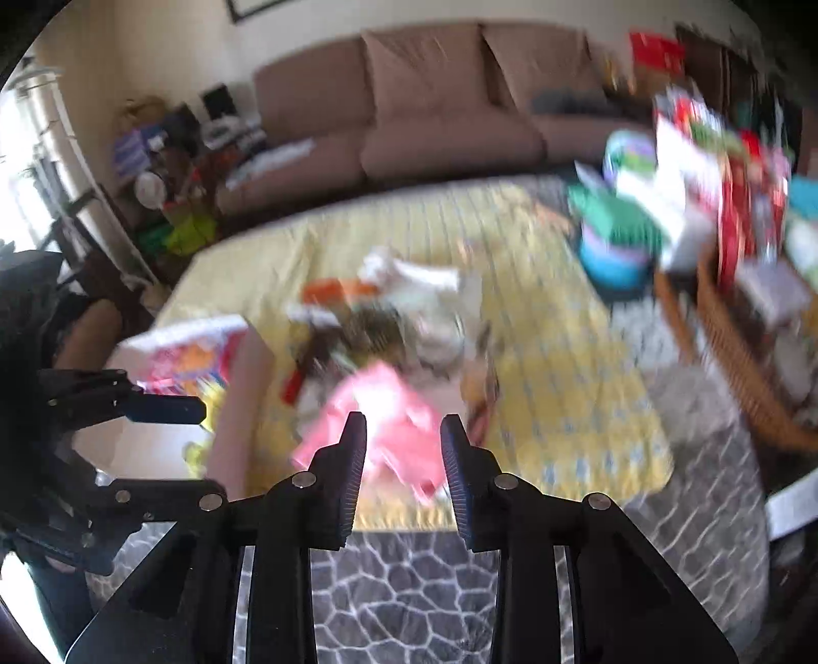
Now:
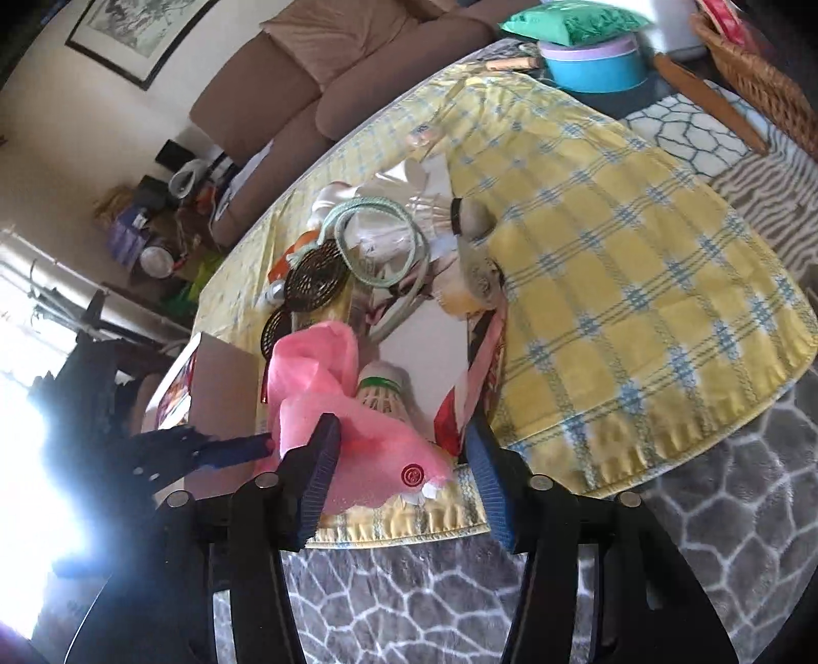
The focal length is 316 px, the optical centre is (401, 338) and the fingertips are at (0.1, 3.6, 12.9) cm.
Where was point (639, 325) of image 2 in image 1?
[565, 441]
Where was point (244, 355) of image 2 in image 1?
[269, 353]
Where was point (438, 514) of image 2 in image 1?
[425, 512]
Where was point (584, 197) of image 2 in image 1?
[561, 358]
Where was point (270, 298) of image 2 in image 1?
[315, 320]
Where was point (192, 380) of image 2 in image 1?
[232, 365]
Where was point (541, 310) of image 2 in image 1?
[514, 414]
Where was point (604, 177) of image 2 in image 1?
[578, 350]
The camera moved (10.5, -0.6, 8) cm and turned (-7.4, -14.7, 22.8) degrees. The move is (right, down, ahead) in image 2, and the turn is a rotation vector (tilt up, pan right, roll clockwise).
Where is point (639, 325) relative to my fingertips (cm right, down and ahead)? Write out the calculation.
In image 1: (565, 441)
Lens distortion: too large to triangulate
Estimated depth ~ 11.6 cm
Right of the camera ~ 11.1 cm
Down from the camera ~ -0.6 cm
Offset = (right, down, depth) - fingertips = (11.1, -0.6, 11.6) - (0.1, 3.6, 12.9) = (11.0, -4.2, -1.3) cm
Between the fingers? no
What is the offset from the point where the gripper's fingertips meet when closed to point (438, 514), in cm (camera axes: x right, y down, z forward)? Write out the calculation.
In image 1: (425, 512)
Lens distortion: too large to triangulate
Estimated depth ~ 14.1 cm
Right of the camera ~ 1.9 cm
Down from the camera ~ 8.9 cm
Offset = (right, down, depth) - fingertips = (1.9, 8.9, 14.1) - (0.1, 3.6, 12.9) = (1.8, 5.3, 1.2) cm
Between the fingers? no
